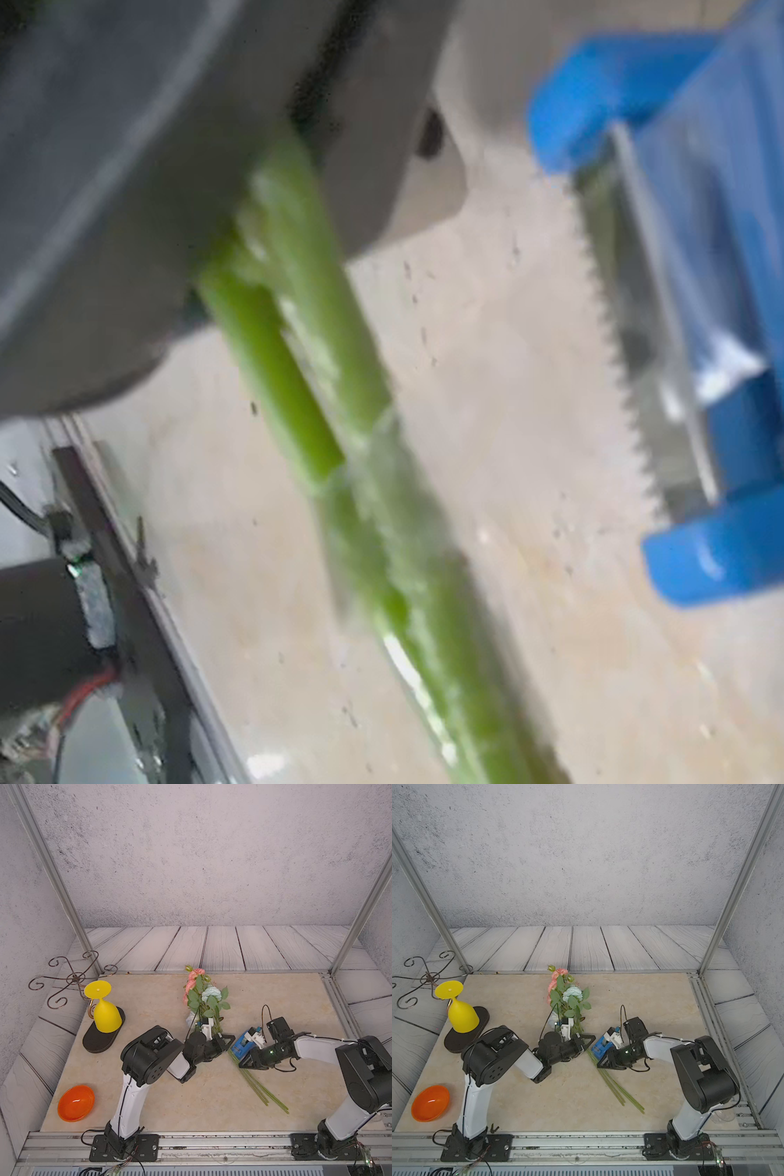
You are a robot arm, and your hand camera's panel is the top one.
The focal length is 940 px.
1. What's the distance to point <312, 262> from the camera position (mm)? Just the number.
82
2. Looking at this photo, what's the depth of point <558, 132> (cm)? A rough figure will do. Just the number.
7
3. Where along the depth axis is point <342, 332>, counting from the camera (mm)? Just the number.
82
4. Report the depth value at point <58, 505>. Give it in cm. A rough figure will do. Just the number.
57
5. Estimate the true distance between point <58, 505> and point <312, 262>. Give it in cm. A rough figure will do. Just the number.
51
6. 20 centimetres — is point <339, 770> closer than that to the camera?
no
